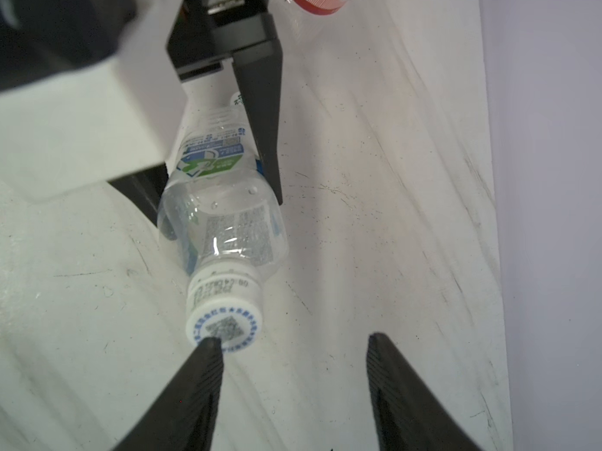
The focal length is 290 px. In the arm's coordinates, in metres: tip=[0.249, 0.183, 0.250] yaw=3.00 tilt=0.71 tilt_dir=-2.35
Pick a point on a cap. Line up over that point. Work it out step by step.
Cap: pixel (225, 317)
Spot straight below the gripper: (268, 326)
Gap right in the picture ≈ -0.017 m
Gap up in the picture ≈ 0.005 m
Picture right, in the arm's axes = (cos(yaw), sin(yaw)) = (cos(3.00), sin(3.00)) = (-0.990, 0.141)
Picture up, in the arm's axes = (-sin(yaw), cos(yaw)) = (-0.141, -0.990)
Move = gap right * picture right + gap up * picture up = -0.017 * (-0.990, 0.141) + 0.005 * (-0.141, -0.990) = (0.016, -0.007) m
Goal = tip + move = (0.249, 0.183) + (0.016, -0.007) = (0.265, 0.176) m
Length of the move = sqrt(0.016^2 + (-0.007)^2) = 0.017 m
Lined up before the move (within 0.02 m)? 0.017 < 0.02, so yes
